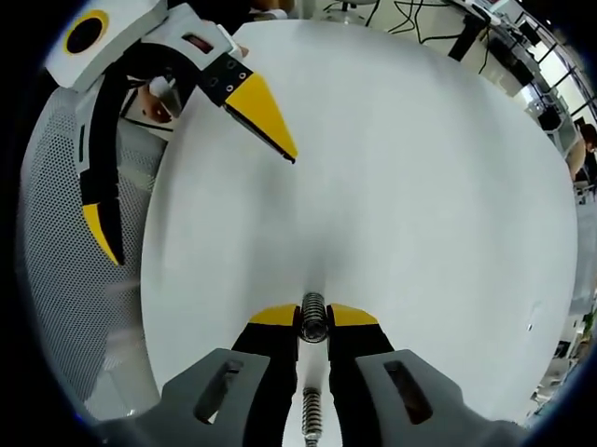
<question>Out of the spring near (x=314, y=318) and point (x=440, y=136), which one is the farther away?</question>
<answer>point (x=440, y=136)</answer>
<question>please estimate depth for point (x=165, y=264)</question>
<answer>0.144 meters</answer>
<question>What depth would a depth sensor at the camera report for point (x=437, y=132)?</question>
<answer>0.164 meters</answer>
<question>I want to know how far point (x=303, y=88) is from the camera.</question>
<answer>0.171 meters</answer>
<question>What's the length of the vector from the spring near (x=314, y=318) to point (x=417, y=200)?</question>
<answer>0.127 meters</answer>
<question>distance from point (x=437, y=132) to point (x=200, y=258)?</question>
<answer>0.261 meters</answer>
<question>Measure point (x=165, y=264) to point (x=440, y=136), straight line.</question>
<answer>0.302 meters</answer>
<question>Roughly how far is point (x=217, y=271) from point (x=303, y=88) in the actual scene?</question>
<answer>0.190 meters</answer>
